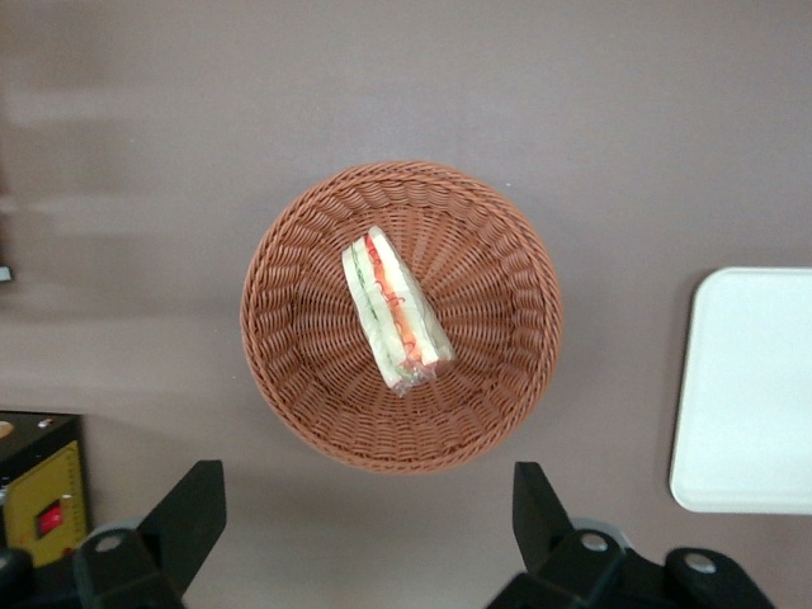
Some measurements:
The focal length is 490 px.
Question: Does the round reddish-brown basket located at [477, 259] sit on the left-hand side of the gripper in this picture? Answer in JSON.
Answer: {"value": false}

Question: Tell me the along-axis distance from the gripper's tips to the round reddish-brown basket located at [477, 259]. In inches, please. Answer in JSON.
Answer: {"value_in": 12.9}

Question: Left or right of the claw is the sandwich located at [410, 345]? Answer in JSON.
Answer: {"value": "right"}

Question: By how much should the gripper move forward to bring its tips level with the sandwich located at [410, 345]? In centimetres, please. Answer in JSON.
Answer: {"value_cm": 22.2}

